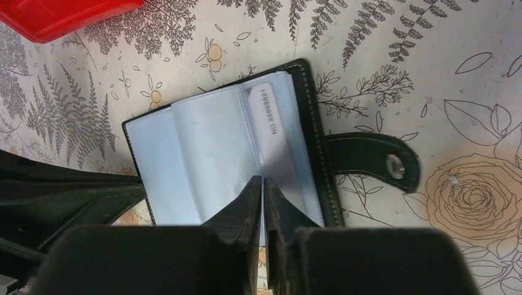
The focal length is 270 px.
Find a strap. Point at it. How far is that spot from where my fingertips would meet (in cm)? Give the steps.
Where the fingertips would meet: at (262, 183), depth ≈ 14.9 cm
Strap: at (374, 155), depth ≈ 13.0 cm
Ahead = object depth − fingertip depth = 13.0 − 14.9 = -1.9 cm
Right of the fingertips ≈ 5.5 cm
Down from the fingertips ≈ -1.6 cm
Total distance = √(ahead² + right² + down²) = √((-1.9)² + 5.5² + (-1.6)²) = 6.0 cm
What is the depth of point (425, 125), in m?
0.117
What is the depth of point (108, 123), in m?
0.225
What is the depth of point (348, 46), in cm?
12.5
